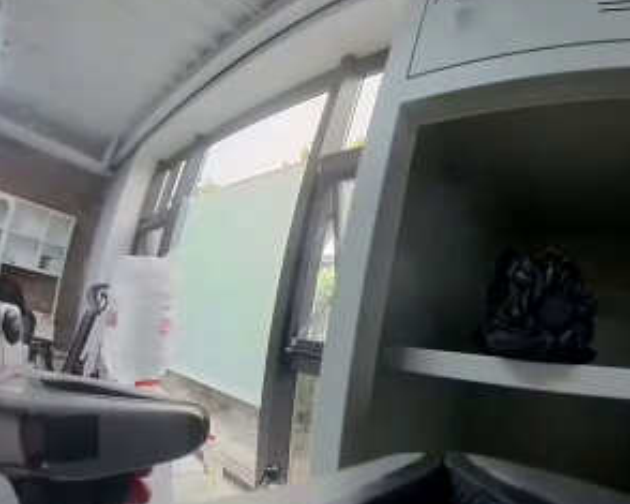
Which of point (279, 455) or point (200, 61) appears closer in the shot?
point (279, 455)

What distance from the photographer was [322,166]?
1517 mm

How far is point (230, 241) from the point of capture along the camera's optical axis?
6.741ft

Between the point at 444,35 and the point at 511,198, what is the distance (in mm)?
241

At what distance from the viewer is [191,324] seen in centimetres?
216.0

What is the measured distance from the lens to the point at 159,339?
1.197 metres

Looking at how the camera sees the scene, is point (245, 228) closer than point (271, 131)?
Yes

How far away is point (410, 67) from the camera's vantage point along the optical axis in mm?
288

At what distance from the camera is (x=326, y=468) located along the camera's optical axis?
8.60 inches

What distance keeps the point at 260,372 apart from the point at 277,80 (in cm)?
170.7

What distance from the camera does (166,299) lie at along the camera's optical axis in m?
1.236

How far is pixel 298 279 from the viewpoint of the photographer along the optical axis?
1.417m

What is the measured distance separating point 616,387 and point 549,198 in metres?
0.314

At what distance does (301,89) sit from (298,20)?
1.439 ft

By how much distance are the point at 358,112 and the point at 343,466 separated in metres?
1.707

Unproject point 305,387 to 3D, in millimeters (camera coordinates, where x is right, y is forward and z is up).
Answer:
(-65, 1376, -576)

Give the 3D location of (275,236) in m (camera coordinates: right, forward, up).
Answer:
(-0.201, 1.730, 0.076)

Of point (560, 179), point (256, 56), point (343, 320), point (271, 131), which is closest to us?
point (343, 320)

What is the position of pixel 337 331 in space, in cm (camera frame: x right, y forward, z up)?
(1.5, 24.6, -6.0)

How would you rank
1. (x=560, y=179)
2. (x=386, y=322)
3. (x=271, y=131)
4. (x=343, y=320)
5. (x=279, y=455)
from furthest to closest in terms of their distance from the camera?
(x=271, y=131)
(x=279, y=455)
(x=560, y=179)
(x=386, y=322)
(x=343, y=320)

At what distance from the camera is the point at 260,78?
207.6cm

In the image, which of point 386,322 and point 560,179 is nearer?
point 386,322

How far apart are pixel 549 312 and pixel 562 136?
0.183 m
